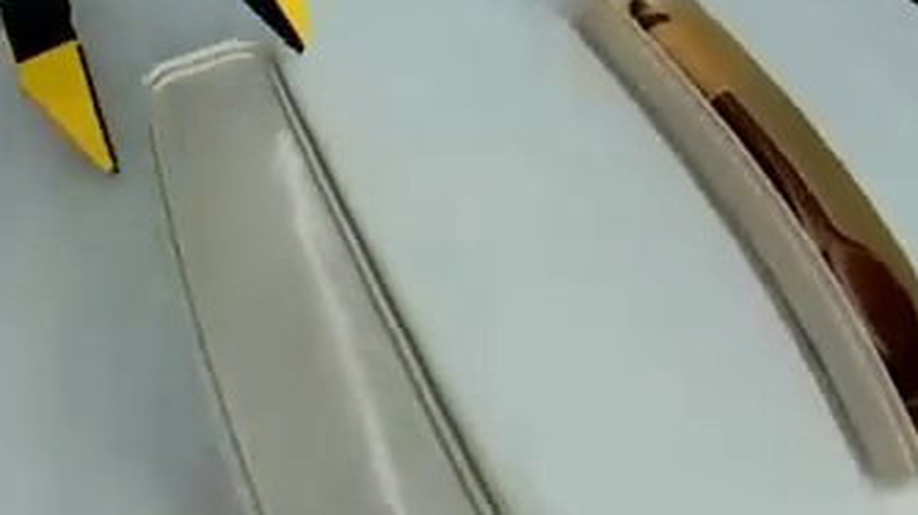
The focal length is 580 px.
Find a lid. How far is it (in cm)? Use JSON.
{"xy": [343, 411], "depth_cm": 14.5}
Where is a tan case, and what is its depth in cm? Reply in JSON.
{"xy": [784, 205], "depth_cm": 15.3}
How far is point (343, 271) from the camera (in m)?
0.164
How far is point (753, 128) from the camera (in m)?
0.182
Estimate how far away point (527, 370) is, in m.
0.152
